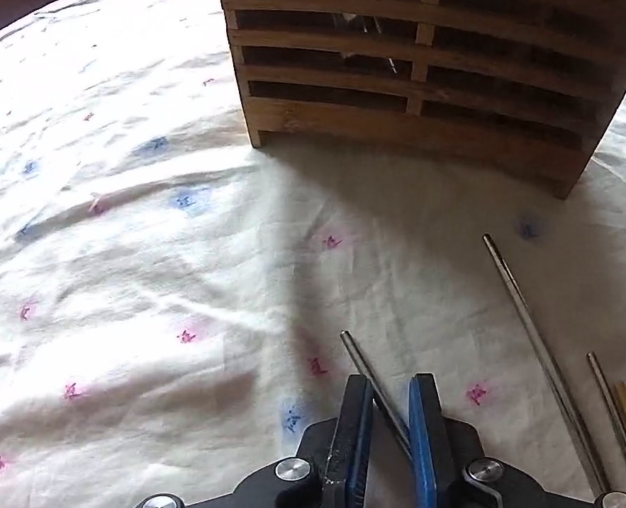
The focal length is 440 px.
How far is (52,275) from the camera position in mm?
155

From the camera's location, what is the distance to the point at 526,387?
0.391 ft

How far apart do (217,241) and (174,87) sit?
4.36 inches

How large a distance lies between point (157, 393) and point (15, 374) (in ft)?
0.212

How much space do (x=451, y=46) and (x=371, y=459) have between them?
0.426 ft

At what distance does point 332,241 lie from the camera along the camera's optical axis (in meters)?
0.153

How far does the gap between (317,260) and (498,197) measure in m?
0.077

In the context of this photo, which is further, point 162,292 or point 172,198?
point 172,198

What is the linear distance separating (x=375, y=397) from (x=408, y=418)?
0.011 metres

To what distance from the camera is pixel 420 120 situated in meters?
0.155

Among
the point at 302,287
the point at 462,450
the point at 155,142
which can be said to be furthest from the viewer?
the point at 155,142

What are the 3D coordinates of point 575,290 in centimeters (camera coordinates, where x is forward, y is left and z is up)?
(13.6, -9.3, -1.2)

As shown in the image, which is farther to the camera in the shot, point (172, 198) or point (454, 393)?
point (172, 198)

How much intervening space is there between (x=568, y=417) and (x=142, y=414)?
133 mm

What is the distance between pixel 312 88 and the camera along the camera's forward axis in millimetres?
160

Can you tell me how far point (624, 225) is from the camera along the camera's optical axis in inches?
5.94

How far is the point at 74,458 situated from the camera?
0.379 ft

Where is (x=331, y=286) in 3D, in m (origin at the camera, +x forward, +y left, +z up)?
(0.143, -0.006, -0.011)

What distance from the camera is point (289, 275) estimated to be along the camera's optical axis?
0.147m

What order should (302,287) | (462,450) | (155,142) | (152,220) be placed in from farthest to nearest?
(155,142) → (152,220) → (302,287) → (462,450)

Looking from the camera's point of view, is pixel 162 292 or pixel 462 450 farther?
pixel 162 292

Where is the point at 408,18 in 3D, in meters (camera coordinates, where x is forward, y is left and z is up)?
(0.121, -0.027, 0.075)

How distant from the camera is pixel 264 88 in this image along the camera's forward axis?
0.537 ft
